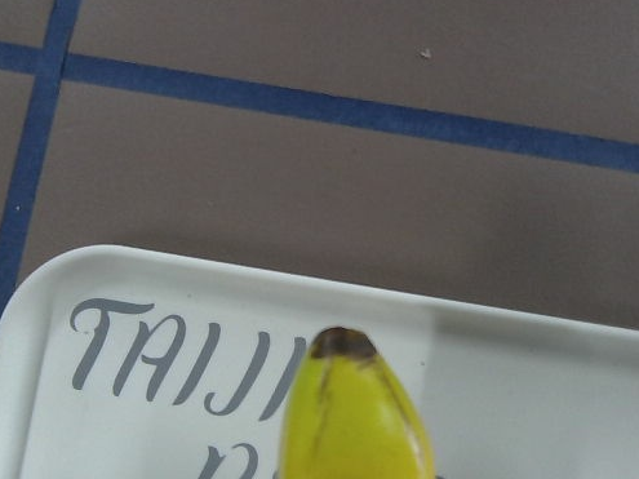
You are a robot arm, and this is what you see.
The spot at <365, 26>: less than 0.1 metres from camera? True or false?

False.

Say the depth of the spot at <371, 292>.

Looks like 0.190 metres.

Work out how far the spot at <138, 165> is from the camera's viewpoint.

About 0.203 metres from the camera.

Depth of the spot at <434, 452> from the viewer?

That's 0.188 metres.

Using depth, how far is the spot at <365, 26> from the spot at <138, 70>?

Straight line: 0.079 metres.

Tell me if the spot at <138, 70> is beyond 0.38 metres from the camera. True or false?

False.

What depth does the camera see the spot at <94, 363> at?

0.193 metres from the camera.

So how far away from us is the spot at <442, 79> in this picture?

Looks like 0.204 metres.

